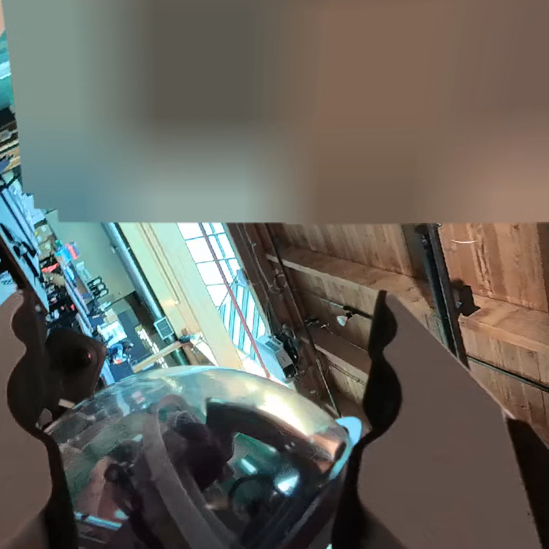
> Compare the depth of the surface at column 486, row 505 and the surface at column 440, row 286; which is closer to the camera?
The surface at column 486, row 505 is nearer.
> Pick the farther one: the surface at column 304, row 489 or the surface at column 383, row 547.
The surface at column 304, row 489, by depth.
> Distance from the surface at column 486, row 505 to the surface at column 304, row 489 in centimeters? Round it.
Close to 7 cm.
> How distant is the surface at column 440, row 286 from the surface at column 383, row 547 in centimeters? Round it.
Straight line: 350 cm.
